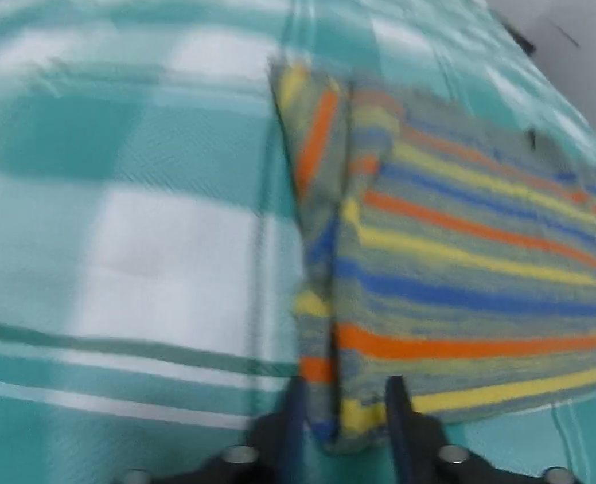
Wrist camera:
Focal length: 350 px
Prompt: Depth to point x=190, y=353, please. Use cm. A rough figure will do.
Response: roughly 12 cm

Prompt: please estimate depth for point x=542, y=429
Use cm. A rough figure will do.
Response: roughly 14 cm

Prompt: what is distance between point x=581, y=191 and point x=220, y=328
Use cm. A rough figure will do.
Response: roughly 40 cm

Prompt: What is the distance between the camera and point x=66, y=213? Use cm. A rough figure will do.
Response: roughly 14 cm

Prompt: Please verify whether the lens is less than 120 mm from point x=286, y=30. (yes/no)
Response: no

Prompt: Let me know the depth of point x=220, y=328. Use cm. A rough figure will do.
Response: roughly 13 cm

